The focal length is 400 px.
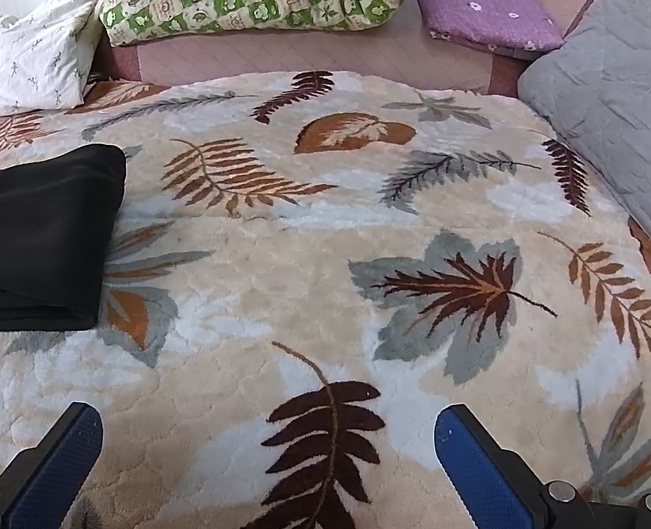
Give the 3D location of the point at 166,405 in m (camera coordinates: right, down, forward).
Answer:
(-0.081, 0.073, 0.185)

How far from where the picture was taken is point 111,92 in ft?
1.800

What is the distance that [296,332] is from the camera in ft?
0.764

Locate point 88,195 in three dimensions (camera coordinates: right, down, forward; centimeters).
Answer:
(-16.4, -5.2, 24.2)

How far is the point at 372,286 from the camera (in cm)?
26.9

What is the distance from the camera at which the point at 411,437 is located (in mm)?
185

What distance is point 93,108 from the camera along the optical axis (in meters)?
0.510

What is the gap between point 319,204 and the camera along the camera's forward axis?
0.338m

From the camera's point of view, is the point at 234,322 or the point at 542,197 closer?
the point at 234,322

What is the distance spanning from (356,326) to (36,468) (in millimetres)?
196

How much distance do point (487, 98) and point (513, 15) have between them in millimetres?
178

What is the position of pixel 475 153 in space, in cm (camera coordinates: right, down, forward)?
(18.4, -13.5, 44.7)

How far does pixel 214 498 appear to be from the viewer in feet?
0.503

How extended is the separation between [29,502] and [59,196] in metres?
0.239

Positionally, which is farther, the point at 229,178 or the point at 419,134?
the point at 419,134

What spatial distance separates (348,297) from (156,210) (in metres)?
0.180

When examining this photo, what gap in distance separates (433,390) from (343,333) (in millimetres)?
64

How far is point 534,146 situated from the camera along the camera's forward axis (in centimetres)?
49.3

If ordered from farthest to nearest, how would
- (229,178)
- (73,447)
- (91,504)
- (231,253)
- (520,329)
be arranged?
(229,178) > (231,253) > (520,329) > (91,504) > (73,447)

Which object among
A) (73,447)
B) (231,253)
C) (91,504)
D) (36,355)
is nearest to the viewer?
(73,447)

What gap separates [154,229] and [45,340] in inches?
5.00

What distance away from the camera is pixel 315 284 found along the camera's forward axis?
10.46 inches

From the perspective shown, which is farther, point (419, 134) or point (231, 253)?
point (419, 134)
